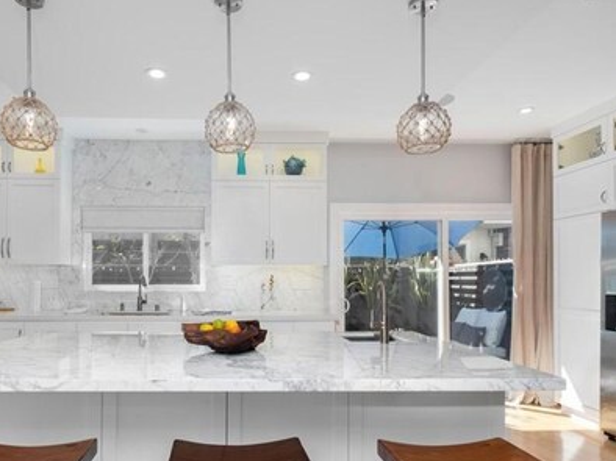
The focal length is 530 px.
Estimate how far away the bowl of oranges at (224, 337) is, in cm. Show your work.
Opposite edges: (182, 335), (266, 335)
True span: about 35.1 cm
Apparent span = 266 - 182 = 84 px
Distance from the camera = focal length * true span / apparent span = 530 * 35.1 / 84 = 221.5 cm
